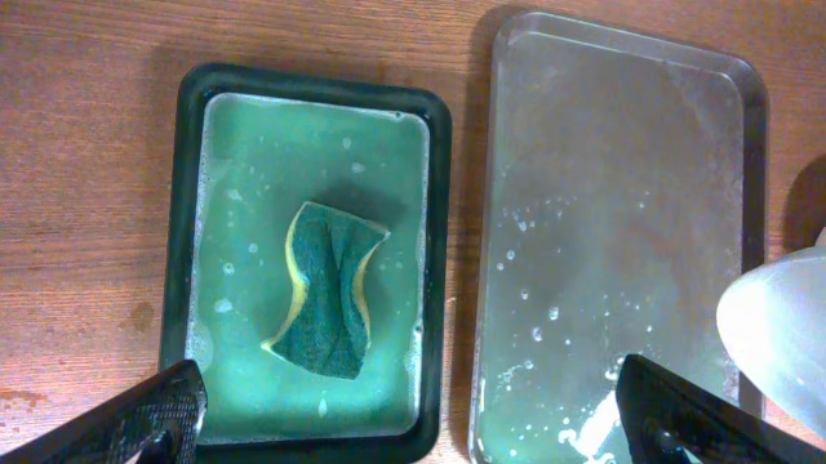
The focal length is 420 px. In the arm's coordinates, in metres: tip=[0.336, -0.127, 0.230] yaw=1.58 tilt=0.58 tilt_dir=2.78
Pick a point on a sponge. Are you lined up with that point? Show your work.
Sponge: at (328, 290)
Where the gripper would land: (345, 302)
Gap right in the image ≈ -0.013 m
Gap up in the image ≈ 0.008 m
Image right, in the arm's axes = (cos(yaw), sin(yaw)) = (cos(1.58), sin(1.58)) = (-0.009, 1.000)
Image up, in the arm's axes = (-sin(yaw), cos(yaw)) = (-1.000, -0.009)
Move = gap right · image right + gap up · image up = -0.013 · (-0.009, 1.000) + 0.008 · (-1.000, -0.009) = (-0.008, -0.013) m
Goal = tip + move = (0.336, -0.127) + (-0.008, -0.013) = (0.328, -0.140) m
Distance to move = √((-0.008)² + (-0.013)²) = 0.015 m
Lined up (within 0.02 m)? 0.015 < 0.02, so yes
